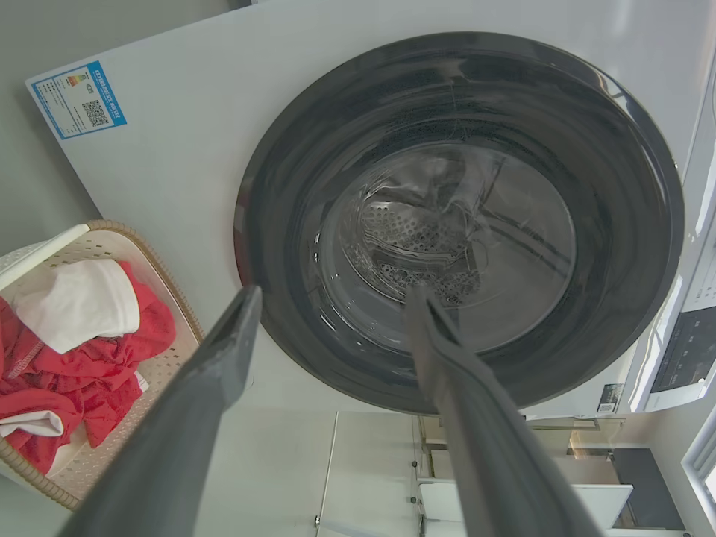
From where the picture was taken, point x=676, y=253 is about 35.5cm away.
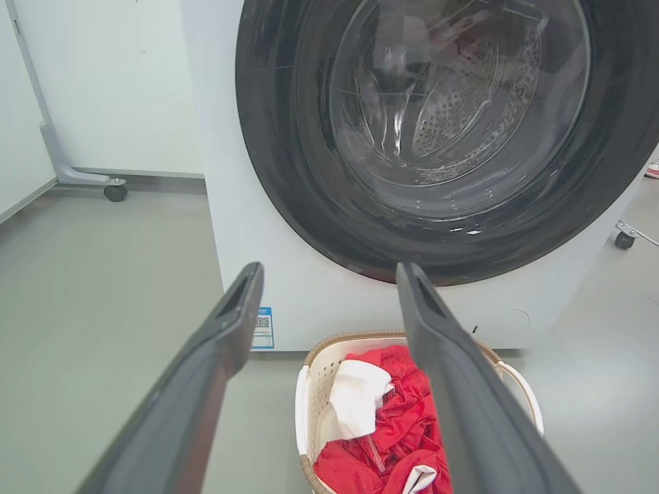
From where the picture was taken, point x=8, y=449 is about 47.6cm away.
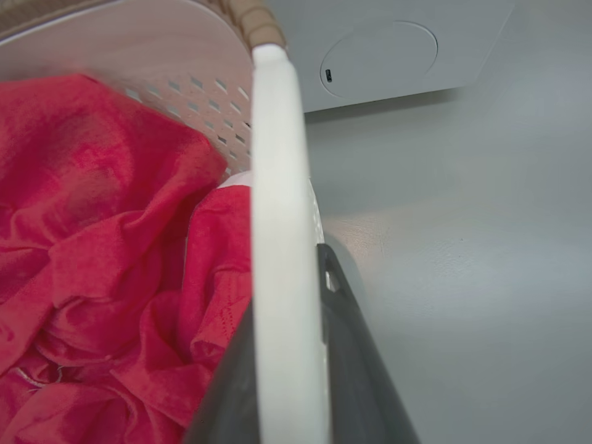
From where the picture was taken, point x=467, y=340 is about 27.8cm away.
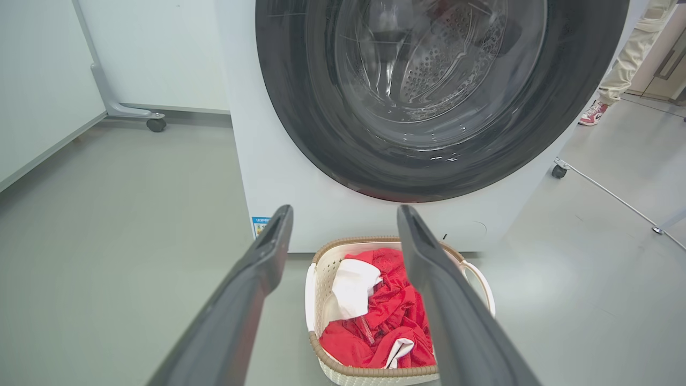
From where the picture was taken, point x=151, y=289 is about 56.5cm away.
